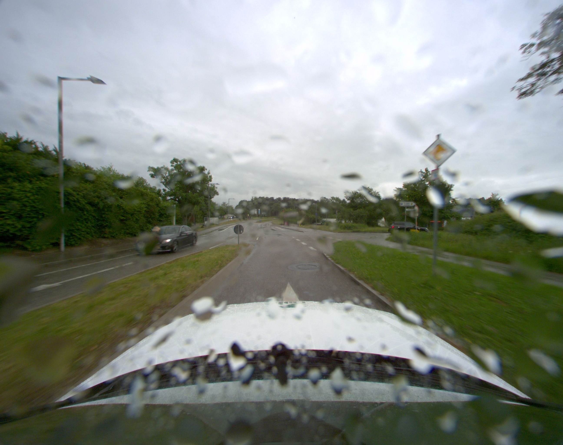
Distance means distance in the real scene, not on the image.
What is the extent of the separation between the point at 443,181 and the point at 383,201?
31.2ft

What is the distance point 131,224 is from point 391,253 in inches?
651

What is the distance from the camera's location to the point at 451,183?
30.9m

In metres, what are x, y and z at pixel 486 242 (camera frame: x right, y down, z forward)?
(8.12, 0.85, 8.49)

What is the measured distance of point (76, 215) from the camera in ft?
34.1

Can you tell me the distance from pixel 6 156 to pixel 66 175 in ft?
10.6

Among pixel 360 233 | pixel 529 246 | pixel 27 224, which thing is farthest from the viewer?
pixel 360 233

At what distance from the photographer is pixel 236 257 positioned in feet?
27.6

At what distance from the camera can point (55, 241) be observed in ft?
32.3

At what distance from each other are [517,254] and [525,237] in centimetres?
301

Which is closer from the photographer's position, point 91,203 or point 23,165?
point 23,165

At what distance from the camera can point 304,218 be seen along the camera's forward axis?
222ft

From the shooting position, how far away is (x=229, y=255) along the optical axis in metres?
8.90

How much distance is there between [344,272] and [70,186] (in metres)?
13.7

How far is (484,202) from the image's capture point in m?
34.6

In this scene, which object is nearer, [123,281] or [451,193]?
[123,281]

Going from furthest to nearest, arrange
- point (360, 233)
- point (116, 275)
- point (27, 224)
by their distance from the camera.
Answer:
point (360, 233), point (27, 224), point (116, 275)

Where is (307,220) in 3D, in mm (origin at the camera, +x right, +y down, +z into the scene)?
(7052, -360, 67437)

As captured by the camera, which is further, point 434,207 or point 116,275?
point 434,207

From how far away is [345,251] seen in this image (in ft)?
28.6

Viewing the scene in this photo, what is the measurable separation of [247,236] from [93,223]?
12.6 m

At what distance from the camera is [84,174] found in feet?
43.6

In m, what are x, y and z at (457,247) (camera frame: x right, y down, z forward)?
(7.38, 1.10, 9.02)
